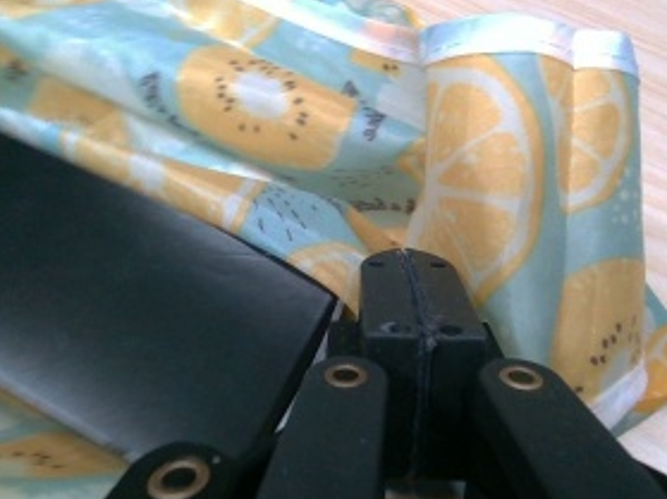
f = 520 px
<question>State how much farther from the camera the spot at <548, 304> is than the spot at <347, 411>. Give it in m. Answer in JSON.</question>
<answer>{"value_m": 0.030}</answer>
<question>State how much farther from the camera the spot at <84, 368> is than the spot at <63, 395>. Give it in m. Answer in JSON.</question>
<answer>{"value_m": 0.022}</answer>
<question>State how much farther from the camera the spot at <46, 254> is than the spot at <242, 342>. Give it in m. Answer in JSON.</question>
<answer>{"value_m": 0.022}</answer>
